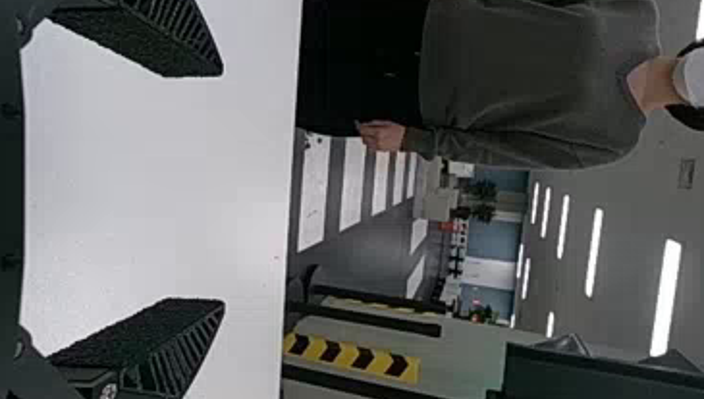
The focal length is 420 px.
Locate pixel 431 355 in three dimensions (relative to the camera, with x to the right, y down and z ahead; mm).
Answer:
(449, 882, 2370)

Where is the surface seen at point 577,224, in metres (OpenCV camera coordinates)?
(3.833, 0.427, 6.905)

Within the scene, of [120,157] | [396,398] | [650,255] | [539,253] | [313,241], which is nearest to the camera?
[120,157]

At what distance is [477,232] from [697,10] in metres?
11.414

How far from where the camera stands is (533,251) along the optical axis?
37.027 feet

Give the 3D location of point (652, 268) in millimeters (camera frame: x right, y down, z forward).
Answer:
(2861, 663, 3826)

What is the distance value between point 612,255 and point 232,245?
5.663m

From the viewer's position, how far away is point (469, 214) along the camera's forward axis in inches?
551.83

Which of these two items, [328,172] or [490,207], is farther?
[490,207]

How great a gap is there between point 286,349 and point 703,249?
3106mm

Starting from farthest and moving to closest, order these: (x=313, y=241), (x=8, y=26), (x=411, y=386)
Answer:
(x=313, y=241), (x=411, y=386), (x=8, y=26)

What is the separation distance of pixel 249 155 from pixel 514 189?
1445.0 cm

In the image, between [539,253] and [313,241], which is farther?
[539,253]

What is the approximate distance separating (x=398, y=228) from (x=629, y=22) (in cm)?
469.9

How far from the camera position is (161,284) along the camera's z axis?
396 mm

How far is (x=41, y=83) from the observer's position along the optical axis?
0.895 ft

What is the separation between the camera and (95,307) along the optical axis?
0.332 meters

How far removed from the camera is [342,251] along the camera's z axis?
3391 mm

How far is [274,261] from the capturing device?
1.975 ft

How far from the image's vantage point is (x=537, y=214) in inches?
449.78

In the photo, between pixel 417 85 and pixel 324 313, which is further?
pixel 324 313

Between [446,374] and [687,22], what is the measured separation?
3894 mm

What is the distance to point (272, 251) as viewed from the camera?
23.39 inches
